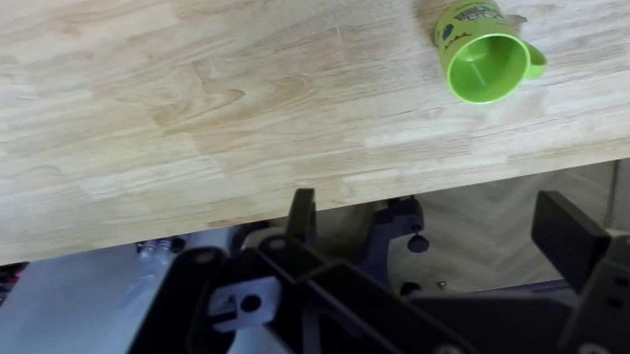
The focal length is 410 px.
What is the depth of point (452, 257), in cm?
218.3
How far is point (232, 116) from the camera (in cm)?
58.8
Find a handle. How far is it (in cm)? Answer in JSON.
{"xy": [538, 60], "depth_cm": 46.4}
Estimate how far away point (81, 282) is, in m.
1.175
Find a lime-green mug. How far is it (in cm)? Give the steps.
Position in the image: (488, 59)
Opposite edges: (442, 13), (513, 89)
Size in the image = sqrt((513 - 442)**2 + (89 - 13)**2) = 104 px
Real size ~ 11.9 cm
Depth = focal length * real size / size in the image = 410 * 11.9 / 104 = 46.9 cm
